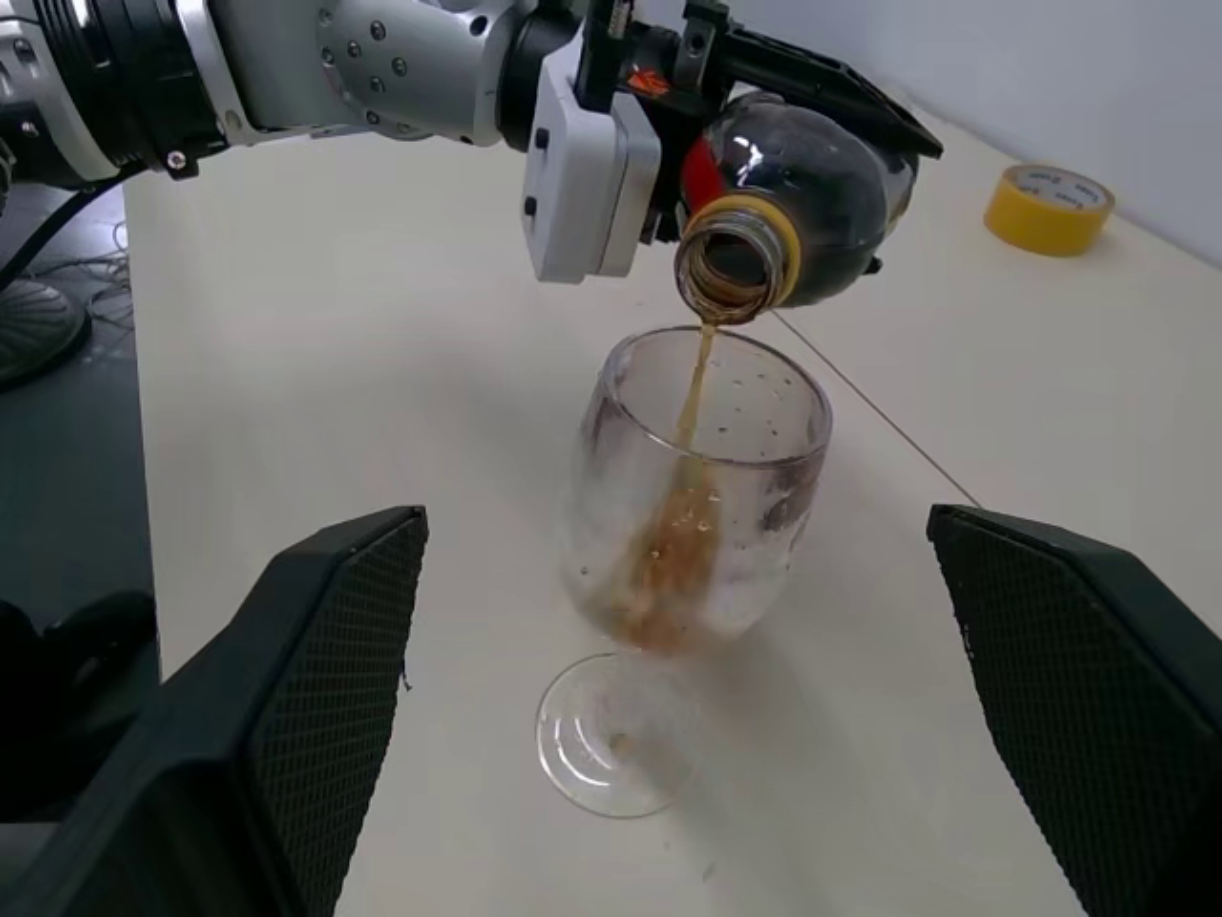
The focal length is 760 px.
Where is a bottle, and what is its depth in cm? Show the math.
Position in the image: (791, 201)
Opposite edges: (729, 324), (826, 118)
Span in pixels = √((826 - 729)² + (324 - 118)²) = 228 px
Real span ≈ 5.5 cm
Depth = focal length × real span / span in pixels = 760 × 5.5 / 228 = 18.3 cm
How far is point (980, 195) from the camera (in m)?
0.651
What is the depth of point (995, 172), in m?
0.686
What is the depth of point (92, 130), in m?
0.246
